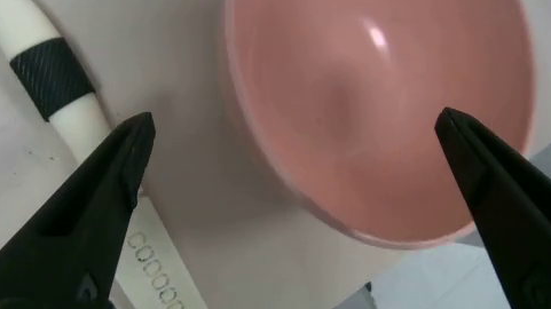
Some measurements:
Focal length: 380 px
The estimated depth of the white utensil @ (42,79) from the camera is 14.7 cm.
The estimated depth of the point at (183,49) from the camera is 18.5 cm.
The estimated depth of the point at (498,74) from the camera is 17.6 cm.
The estimated depth of the point at (518,132) from the camera is 16.7 cm.
The estimated depth of the point at (214,160) from the camera is 18.7 cm.
The estimated depth of the point at (154,190) from the camera is 17.4 cm.
